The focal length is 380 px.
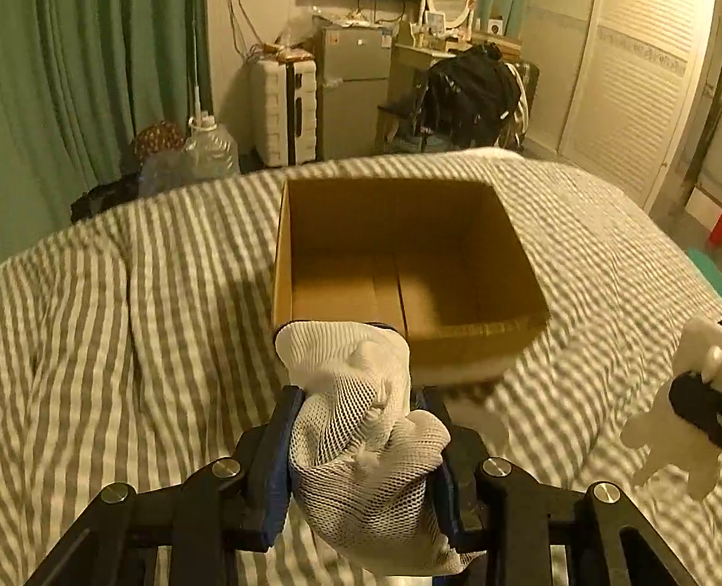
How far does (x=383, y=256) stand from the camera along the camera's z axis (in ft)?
1.45

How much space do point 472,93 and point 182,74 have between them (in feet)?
5.17

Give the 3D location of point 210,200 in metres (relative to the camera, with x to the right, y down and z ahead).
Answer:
(-0.208, -0.128, 0.485)

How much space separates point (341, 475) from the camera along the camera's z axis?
0.288 feet

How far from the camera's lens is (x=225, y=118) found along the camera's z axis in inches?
76.97

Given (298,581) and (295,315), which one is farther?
(295,315)

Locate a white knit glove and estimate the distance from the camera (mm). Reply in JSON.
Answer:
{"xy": [366, 452], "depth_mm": 93}

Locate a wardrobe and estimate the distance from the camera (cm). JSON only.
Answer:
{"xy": [630, 59], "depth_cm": 156.7}

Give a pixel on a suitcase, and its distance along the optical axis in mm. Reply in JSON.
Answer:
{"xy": [283, 112], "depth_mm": 1695}

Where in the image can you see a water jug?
[208, 152]

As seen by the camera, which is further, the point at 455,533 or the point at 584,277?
the point at 584,277

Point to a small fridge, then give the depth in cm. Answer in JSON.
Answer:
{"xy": [352, 84], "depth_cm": 178.1}

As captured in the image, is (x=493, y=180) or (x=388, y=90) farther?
(x=388, y=90)

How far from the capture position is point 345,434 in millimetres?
97

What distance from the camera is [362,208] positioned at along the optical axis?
39.4cm

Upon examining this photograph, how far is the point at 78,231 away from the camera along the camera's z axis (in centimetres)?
41.7

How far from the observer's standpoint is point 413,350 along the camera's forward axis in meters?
0.27

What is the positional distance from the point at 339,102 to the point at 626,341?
1.83 metres

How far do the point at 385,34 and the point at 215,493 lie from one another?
2165 mm

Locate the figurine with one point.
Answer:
(686, 449)

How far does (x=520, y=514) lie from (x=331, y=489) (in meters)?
0.05

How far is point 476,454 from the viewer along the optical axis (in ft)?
0.28

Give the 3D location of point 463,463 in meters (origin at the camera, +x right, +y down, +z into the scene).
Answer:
(0.024, 0.040, 0.081)
